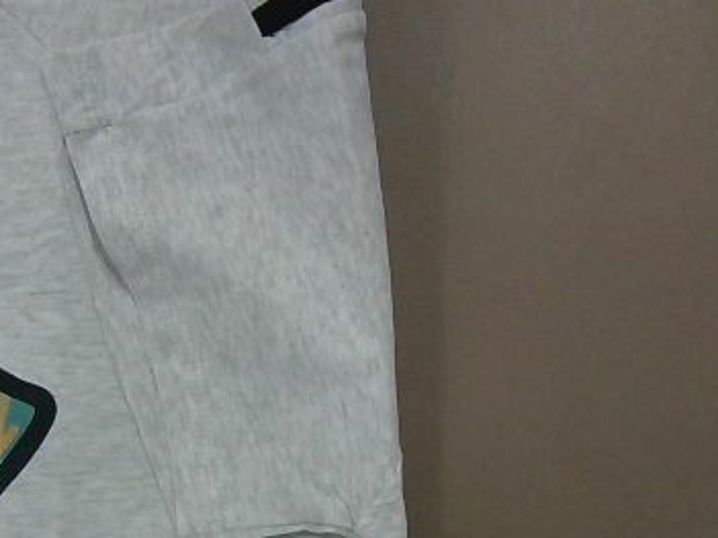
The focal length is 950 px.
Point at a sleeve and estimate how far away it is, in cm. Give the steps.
Location: (221, 129)
Edges: (101, 287), (385, 260)
Span in pixels = √((385 - 101)² + (287 - 260)²) = 285 px
Actual span ≈ 11.5 cm
Depth = focal length · actual span / span in pixels = 950 · 11.5 / 285 = 38.3 cm
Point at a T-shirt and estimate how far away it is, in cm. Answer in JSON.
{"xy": [35, 211], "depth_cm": 38.4}
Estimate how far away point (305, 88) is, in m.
0.35
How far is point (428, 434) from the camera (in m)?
0.37
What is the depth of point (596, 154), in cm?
36.8
